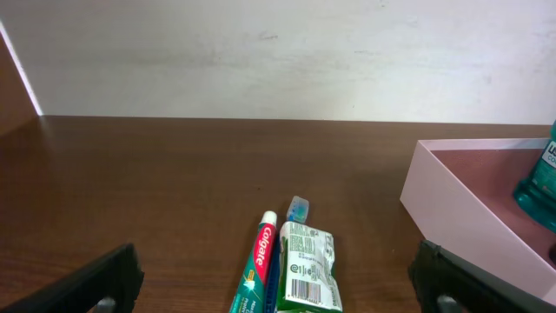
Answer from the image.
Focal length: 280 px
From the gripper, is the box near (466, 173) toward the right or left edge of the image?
right

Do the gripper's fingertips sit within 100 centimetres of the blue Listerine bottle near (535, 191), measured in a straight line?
yes

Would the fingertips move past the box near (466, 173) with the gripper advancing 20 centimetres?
no

